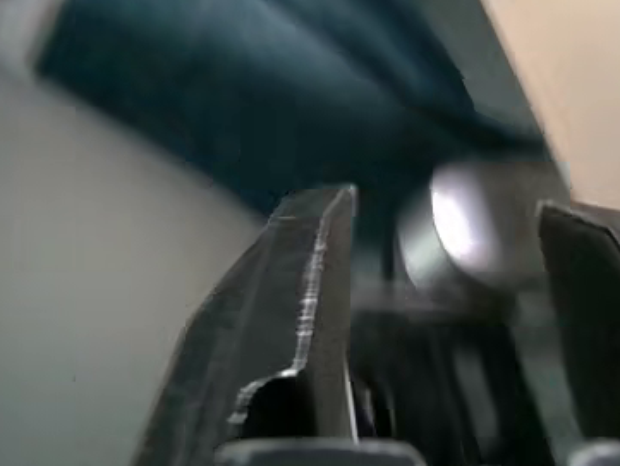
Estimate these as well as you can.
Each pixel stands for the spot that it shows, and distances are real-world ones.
[request] Give me the direct distance from point (x=157, y=437) to point (x=310, y=258). Answer in a sentence.
[reply] It's about 1 inch.
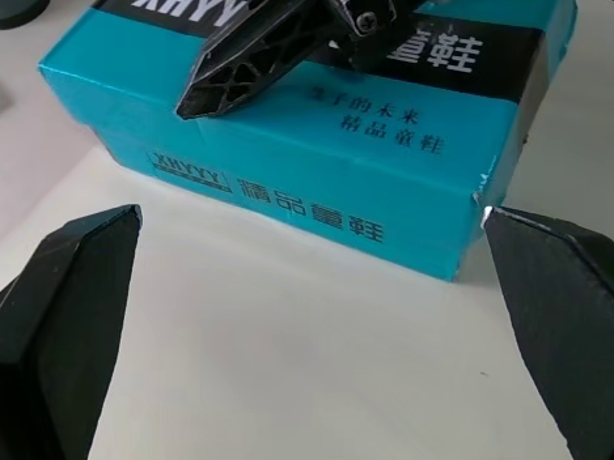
[request] Give me the direct distance from point (x=208, y=205) to point (x=405, y=451). Answer in a sentence.
[reply] It's about 6 inches.
